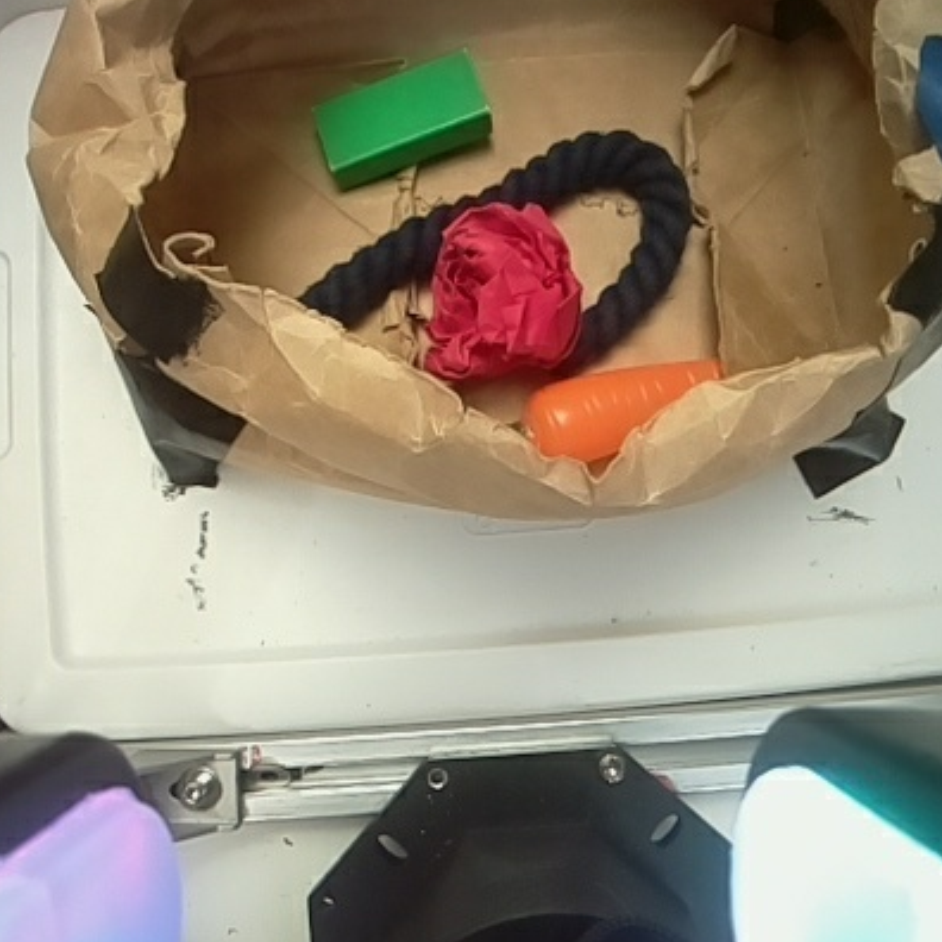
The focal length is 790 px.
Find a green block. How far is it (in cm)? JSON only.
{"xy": [400, 117], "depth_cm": 27.9}
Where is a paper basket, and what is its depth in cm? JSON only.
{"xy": [415, 436], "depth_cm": 15.7}
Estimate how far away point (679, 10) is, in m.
0.298
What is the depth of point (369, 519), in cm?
28.5
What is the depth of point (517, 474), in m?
0.159
